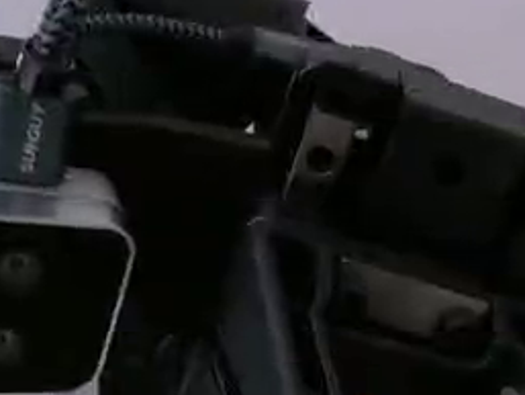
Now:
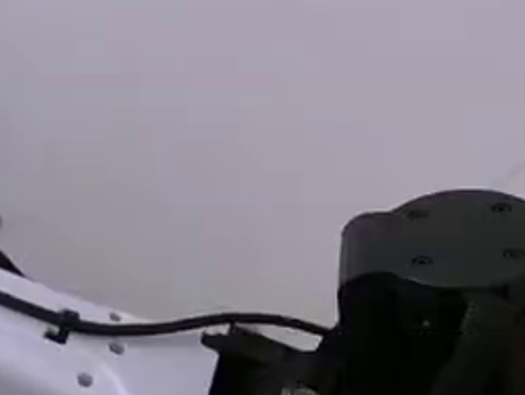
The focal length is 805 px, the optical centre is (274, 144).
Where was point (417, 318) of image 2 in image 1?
moved
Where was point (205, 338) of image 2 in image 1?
moved
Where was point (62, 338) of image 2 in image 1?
moved
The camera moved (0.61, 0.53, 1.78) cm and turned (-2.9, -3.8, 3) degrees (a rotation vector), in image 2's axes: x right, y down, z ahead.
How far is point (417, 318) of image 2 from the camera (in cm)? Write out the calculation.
Match in image 1: it moved, so can't triangulate
Depth by eye: about 24.4 cm
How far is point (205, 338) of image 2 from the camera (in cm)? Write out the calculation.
Match in image 1: it moved, so can't triangulate
Depth by eye: about 30.8 cm
